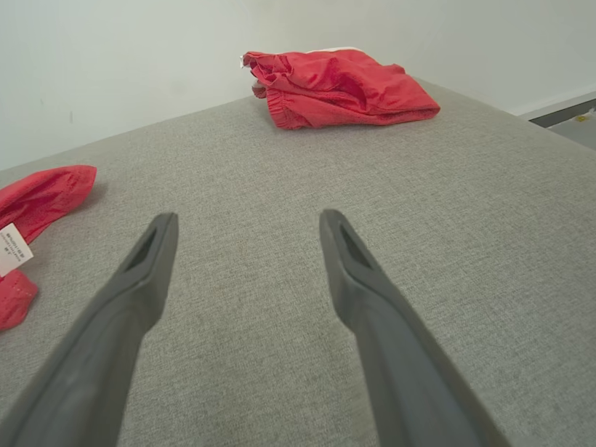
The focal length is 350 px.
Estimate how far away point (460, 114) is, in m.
0.333
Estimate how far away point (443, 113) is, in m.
0.339
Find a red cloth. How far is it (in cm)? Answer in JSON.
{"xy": [327, 88], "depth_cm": 32.1}
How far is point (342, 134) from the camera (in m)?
0.329
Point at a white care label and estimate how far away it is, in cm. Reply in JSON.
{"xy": [3, 249], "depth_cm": 22.7}
